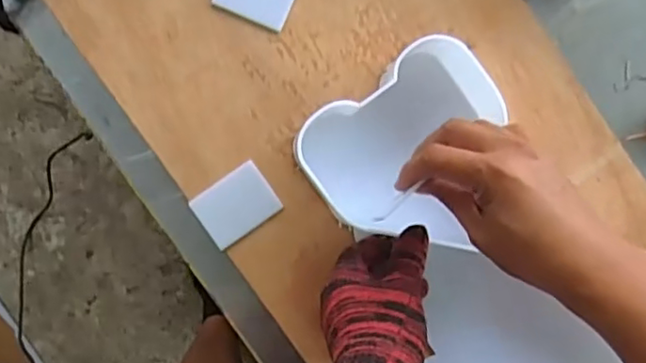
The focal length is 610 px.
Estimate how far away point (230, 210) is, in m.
0.516
